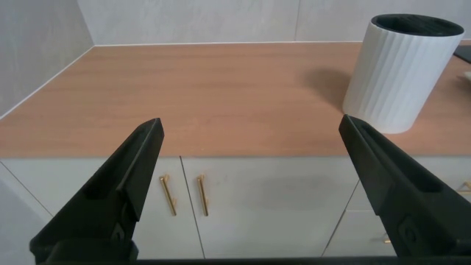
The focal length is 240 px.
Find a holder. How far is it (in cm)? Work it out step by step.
Position in the image: (401, 73)
Endpoints: (361, 48), (433, 85)
Span in pixels = √((433 - 361)² + (85 - 48)²) = 81 px
True span ≈ 14.4 cm
Distance from the camera = focal length · true span / span in pixels = 240 · 14.4 / 81 = 42.7 cm
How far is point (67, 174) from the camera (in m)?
0.527
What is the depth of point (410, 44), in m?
0.388
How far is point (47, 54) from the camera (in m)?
0.700
